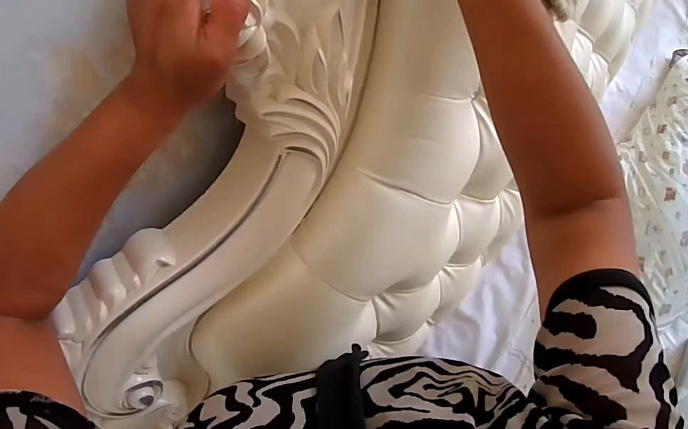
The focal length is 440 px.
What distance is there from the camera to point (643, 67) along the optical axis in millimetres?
983

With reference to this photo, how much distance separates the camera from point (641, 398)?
0.589 feet

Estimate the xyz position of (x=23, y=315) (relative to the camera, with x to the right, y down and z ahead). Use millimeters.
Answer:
(-231, 83, 255)

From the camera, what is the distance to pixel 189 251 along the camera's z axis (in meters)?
0.367

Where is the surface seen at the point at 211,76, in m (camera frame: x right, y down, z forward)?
(-0.080, -0.083, 0.247)

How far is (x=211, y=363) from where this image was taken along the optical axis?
0.462 metres

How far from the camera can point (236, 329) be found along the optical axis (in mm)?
447

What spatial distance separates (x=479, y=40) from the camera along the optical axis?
28.2 centimetres

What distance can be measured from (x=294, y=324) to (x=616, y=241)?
0.327m

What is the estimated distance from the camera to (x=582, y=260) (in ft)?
0.853

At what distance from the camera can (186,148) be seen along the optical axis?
0.401 meters

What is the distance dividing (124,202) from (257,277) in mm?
151

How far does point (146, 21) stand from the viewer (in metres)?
0.228

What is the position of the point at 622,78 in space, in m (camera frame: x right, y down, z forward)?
(0.773, -0.340, 0.988)
